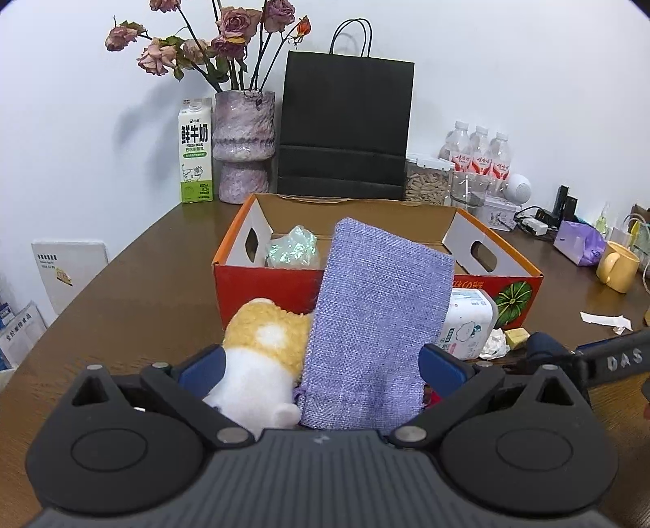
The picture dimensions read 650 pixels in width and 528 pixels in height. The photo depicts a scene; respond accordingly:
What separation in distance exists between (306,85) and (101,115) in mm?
594

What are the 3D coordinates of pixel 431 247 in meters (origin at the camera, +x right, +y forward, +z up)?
(0.183, 0.485, 0.041)

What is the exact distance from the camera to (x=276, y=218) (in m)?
0.454

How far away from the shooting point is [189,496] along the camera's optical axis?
3.8cm

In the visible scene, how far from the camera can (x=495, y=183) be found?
652 millimetres

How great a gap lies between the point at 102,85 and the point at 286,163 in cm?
61.2

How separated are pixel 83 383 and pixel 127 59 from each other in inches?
34.23

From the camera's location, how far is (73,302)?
0.926 feet

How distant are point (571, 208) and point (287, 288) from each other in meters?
0.911

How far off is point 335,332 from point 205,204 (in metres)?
0.539

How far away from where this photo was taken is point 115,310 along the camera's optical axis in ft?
0.925

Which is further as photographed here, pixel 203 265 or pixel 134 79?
pixel 134 79

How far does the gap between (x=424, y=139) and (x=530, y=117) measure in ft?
1.121

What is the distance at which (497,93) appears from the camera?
0.584m

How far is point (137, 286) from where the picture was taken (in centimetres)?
32.7

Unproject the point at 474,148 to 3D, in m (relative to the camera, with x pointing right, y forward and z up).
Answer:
(0.375, 0.636, 0.303)

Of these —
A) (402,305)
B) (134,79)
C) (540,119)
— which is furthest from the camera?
(540,119)

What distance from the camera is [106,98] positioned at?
57.0 centimetres

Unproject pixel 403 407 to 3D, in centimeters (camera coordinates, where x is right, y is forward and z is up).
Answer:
(5.8, 19.6, -9.7)

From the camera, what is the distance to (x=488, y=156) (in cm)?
63.5

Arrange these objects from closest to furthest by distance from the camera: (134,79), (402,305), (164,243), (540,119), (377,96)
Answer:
1. (402,305)
2. (164,243)
3. (377,96)
4. (134,79)
5. (540,119)

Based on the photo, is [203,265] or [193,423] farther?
[203,265]
